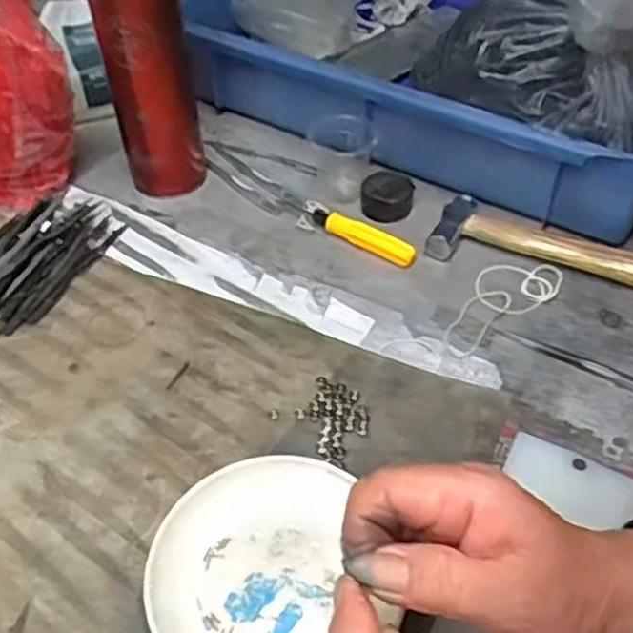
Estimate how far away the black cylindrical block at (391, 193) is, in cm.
55.2
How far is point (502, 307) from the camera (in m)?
0.48
